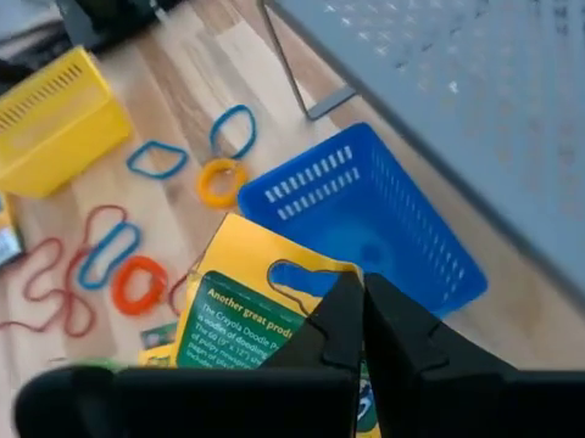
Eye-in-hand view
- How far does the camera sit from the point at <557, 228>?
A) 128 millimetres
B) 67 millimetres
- A
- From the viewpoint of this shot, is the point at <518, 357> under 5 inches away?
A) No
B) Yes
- A
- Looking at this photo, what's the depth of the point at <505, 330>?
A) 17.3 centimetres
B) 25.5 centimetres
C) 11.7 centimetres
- B
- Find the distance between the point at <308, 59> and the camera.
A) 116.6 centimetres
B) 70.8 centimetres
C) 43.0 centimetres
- C
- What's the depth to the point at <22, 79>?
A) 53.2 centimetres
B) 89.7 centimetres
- A
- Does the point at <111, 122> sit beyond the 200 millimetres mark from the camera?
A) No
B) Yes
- B
